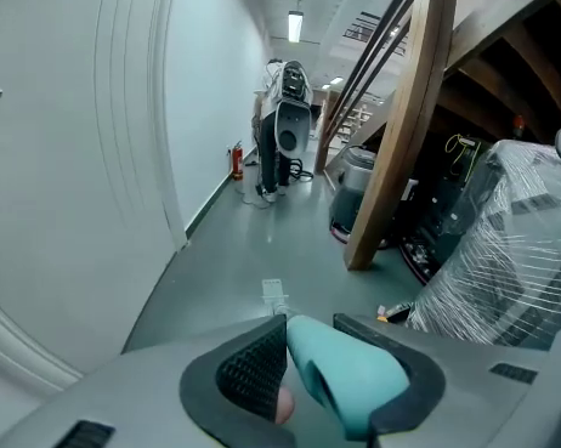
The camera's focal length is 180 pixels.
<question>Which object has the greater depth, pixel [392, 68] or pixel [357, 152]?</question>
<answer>Pixel [392, 68]</answer>
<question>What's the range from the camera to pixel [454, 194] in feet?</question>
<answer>2.9 feet</answer>
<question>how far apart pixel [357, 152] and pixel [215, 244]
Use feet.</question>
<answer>4.3 feet</answer>
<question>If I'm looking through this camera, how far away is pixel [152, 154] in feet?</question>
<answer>2.8 feet</answer>
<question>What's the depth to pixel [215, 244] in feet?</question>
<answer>4.6 feet</answer>
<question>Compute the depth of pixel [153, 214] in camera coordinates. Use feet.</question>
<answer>3.2 feet</answer>
